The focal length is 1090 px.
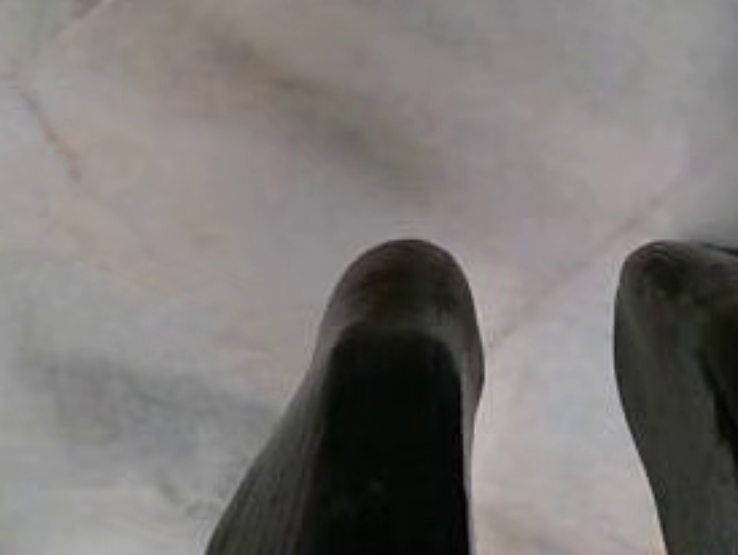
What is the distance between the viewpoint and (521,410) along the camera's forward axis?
2.214 ft

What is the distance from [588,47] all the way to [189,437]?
13.72 inches

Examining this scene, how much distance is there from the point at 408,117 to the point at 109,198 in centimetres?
19.3

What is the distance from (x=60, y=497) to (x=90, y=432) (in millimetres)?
42

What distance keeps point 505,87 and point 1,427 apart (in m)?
0.37

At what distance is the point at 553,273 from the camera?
0.68 meters

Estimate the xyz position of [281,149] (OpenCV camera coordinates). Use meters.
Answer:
(-0.055, -0.080, 0.686)

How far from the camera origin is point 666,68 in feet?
2.25

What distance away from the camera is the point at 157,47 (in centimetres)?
69.2

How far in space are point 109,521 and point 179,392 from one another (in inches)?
3.40

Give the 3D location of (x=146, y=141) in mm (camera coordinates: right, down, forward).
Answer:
(-139, -85, 688)

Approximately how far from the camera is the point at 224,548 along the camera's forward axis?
6.9 centimetres

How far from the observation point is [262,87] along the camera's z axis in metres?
0.69

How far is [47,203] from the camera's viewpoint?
2.256ft

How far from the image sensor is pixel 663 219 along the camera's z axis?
2.229 feet

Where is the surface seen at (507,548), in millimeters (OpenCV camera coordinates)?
(85, 164, 671)

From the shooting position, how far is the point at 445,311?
8.3 cm

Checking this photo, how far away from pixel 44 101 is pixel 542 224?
1.057 feet
